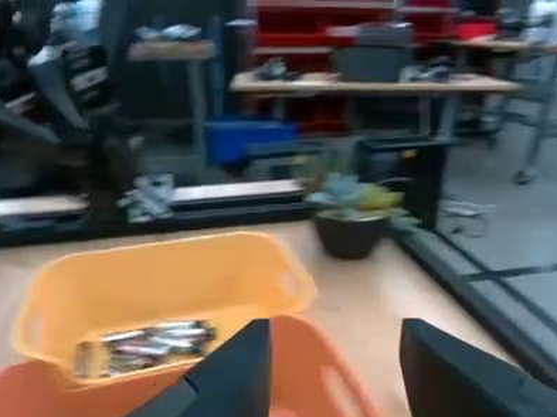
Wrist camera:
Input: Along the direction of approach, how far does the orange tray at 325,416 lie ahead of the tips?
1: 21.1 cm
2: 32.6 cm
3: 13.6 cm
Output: 3
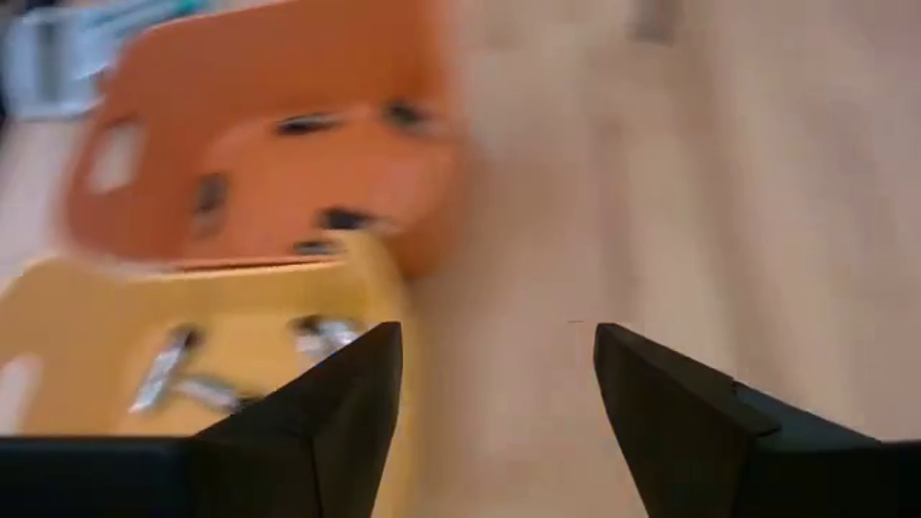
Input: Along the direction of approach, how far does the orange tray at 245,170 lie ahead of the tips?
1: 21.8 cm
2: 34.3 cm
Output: 1
